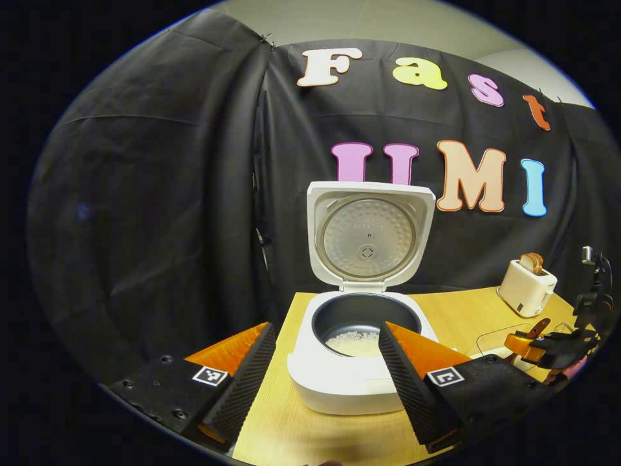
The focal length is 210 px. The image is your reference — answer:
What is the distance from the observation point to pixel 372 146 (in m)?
0.625

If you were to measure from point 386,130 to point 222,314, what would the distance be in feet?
2.999

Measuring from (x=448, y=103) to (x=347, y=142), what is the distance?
44.8 centimetres

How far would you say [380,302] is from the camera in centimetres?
38.3

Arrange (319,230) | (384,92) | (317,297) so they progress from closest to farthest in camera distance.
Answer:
(319,230) < (317,297) < (384,92)

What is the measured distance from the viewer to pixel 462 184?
567 mm

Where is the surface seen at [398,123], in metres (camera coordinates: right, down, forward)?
(0.291, -0.431, 0.574)

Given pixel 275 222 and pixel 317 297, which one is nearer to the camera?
pixel 317 297

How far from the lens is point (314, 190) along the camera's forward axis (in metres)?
0.325

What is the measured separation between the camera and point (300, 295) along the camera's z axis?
0.648 meters

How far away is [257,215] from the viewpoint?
2.326 ft

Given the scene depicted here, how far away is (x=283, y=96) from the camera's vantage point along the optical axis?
2.055 feet

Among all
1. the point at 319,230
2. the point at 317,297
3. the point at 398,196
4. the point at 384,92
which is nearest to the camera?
the point at 398,196

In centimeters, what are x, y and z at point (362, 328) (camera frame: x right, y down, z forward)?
(11.3, 24.3, 40.8)

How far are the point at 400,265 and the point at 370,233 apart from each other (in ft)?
0.325

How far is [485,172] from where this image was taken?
523 millimetres

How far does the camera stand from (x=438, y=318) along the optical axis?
0.469 meters

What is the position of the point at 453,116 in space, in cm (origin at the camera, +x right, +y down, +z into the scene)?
(50.1, -49.2, 50.0)

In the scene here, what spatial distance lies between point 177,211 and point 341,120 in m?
0.612

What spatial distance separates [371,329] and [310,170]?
0.584 meters

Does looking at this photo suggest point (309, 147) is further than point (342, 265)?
Yes

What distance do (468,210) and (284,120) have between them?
0.769 m

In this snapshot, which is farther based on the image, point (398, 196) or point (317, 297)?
point (317, 297)
